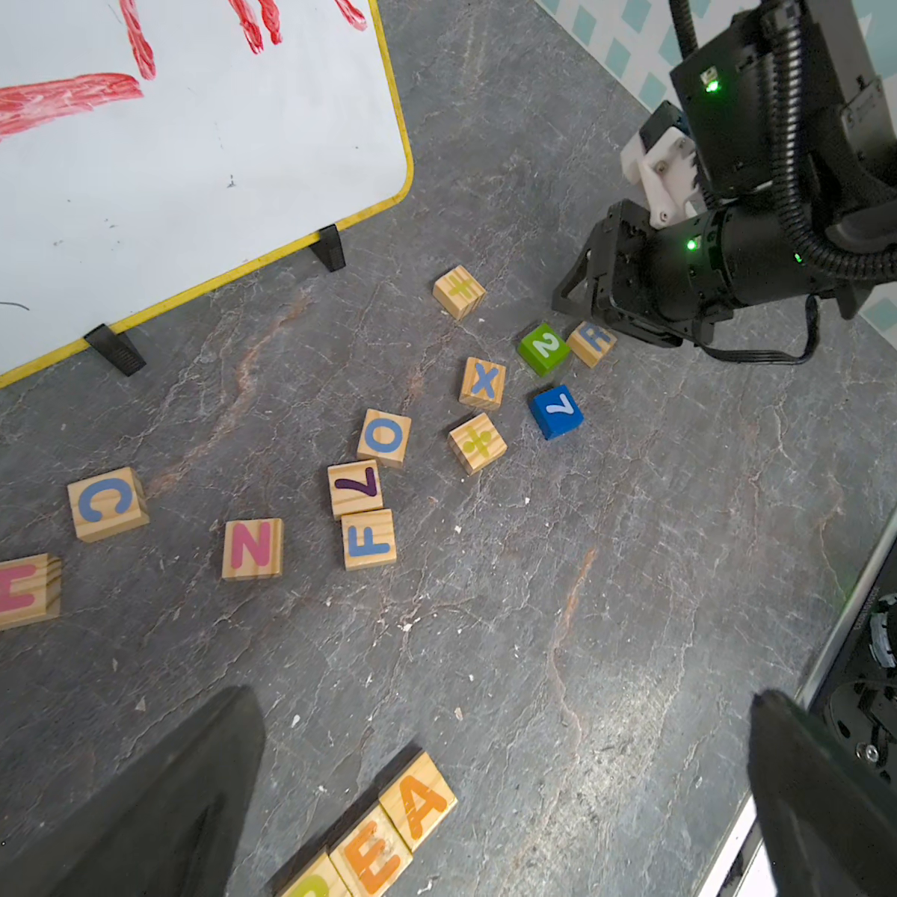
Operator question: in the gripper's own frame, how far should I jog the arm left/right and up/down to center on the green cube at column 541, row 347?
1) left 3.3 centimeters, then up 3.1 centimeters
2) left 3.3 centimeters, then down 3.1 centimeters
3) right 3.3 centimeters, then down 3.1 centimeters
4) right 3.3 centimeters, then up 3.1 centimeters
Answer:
3) right 3.3 centimeters, then down 3.1 centimeters
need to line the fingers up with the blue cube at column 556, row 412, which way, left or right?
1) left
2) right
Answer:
2) right
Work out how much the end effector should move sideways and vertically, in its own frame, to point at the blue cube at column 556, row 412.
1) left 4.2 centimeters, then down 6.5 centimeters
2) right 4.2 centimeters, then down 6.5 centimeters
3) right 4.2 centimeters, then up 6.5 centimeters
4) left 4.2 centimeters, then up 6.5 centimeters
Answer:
2) right 4.2 centimeters, then down 6.5 centimeters
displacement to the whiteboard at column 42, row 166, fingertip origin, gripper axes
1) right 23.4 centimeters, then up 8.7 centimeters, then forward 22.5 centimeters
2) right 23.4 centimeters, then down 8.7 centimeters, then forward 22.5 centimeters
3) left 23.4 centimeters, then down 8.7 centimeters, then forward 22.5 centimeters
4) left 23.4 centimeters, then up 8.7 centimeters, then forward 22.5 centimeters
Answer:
4) left 23.4 centimeters, then up 8.7 centimeters, then forward 22.5 centimeters
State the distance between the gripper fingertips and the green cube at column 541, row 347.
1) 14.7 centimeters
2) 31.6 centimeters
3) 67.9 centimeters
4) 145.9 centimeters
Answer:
2) 31.6 centimeters
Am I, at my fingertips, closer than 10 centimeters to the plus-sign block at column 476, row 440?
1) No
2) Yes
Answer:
1) No
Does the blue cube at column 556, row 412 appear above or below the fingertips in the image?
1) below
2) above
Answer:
2) above
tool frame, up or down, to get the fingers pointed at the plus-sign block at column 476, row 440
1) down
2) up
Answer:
1) down
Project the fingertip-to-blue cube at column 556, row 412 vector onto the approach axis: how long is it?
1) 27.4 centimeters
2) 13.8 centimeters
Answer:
1) 27.4 centimeters
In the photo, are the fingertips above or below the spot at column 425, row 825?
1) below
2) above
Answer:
2) above
